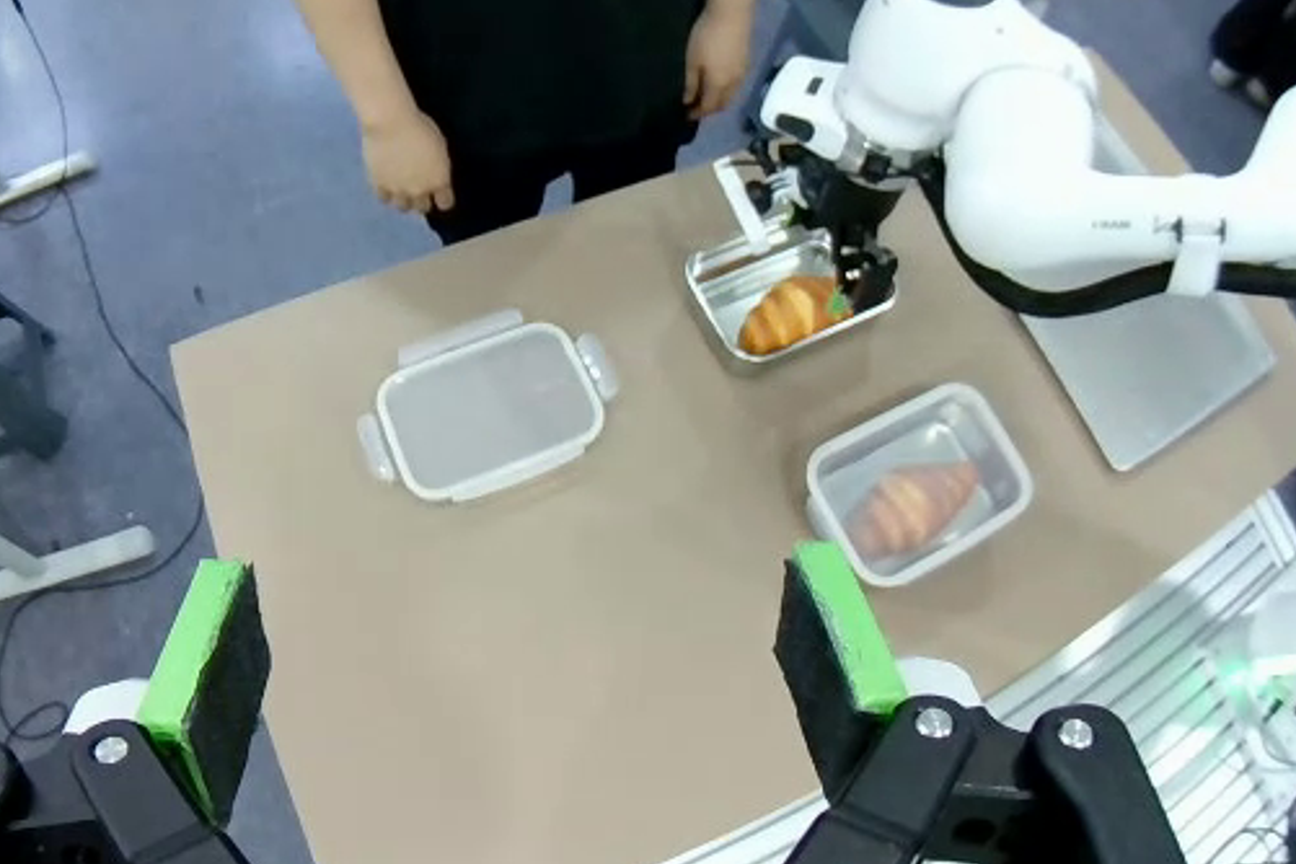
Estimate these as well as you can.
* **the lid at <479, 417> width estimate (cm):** 20
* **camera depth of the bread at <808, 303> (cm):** 82
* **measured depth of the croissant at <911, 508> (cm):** 77
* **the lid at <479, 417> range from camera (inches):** 33
